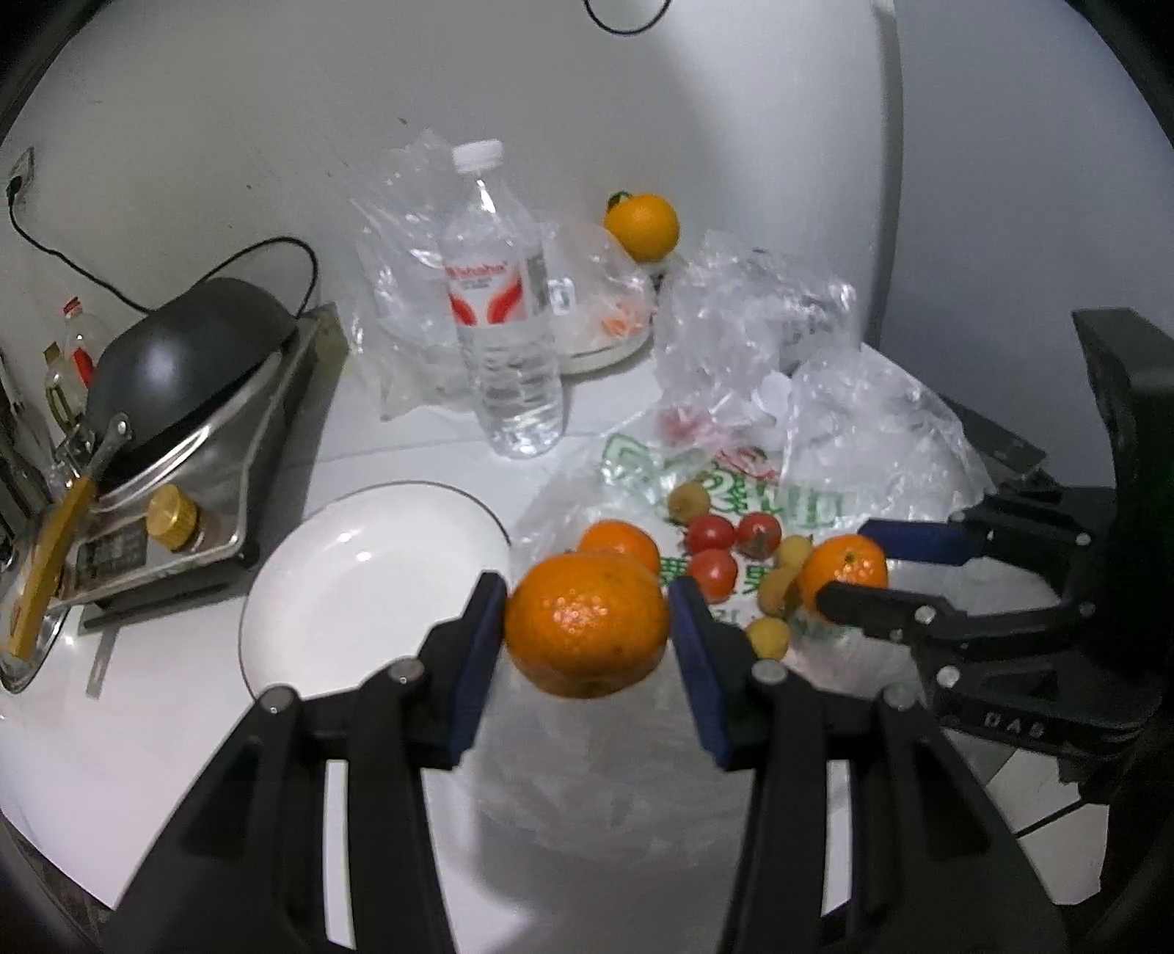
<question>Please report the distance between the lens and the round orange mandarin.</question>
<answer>It's about 9.9 cm away.</answer>
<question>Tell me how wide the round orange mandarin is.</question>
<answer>Best guess: 4.2 cm.</answer>
